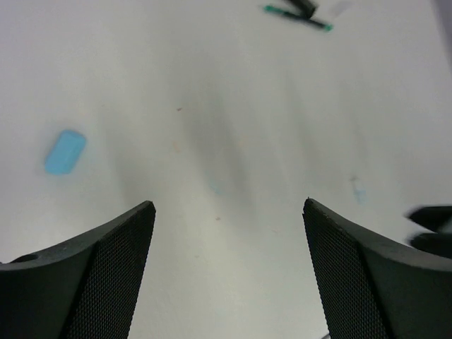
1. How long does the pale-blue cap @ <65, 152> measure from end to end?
45 millimeters
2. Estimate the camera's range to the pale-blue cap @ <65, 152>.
262 millimeters
